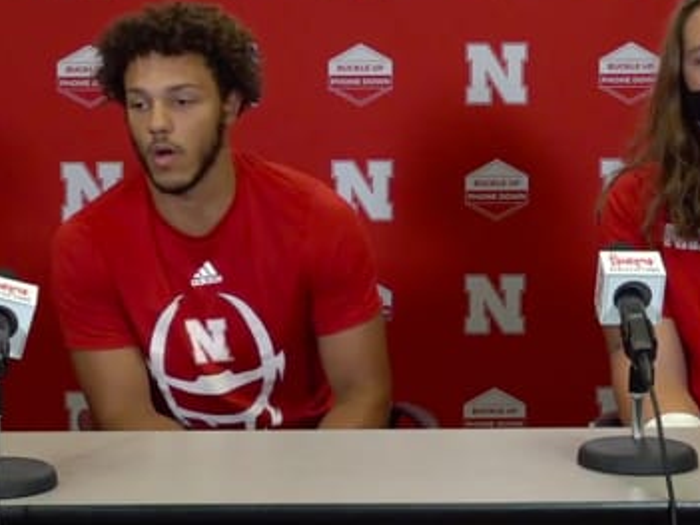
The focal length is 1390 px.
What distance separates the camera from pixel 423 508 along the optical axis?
160 cm

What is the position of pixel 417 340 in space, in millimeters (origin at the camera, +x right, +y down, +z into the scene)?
(164, 188, 3375)

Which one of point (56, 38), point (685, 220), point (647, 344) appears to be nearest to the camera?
point (647, 344)

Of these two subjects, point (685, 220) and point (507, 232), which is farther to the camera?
point (507, 232)

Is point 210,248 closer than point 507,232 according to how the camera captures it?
Yes

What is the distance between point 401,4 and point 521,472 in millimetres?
1763

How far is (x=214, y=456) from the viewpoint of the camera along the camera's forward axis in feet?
6.00

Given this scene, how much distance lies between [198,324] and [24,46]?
1160 mm

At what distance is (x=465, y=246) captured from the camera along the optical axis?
11.0ft

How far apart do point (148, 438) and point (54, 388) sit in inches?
57.4

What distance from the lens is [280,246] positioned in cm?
244

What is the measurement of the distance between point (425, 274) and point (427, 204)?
17cm

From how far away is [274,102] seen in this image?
3.29 metres

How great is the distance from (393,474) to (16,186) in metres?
1.80

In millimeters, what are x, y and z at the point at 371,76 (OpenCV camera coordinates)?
(51, -439, 3298)

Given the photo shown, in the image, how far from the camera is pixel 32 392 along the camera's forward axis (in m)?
3.33

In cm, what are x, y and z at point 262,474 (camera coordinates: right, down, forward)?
(-11, 26, 173)

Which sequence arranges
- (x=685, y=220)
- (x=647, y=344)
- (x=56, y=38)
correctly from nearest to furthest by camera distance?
1. (x=647, y=344)
2. (x=685, y=220)
3. (x=56, y=38)

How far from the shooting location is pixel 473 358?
3.39 m

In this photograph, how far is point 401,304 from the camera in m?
3.36

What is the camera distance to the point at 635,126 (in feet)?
10.9

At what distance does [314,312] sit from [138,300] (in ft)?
1.03

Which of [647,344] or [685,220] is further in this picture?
[685,220]
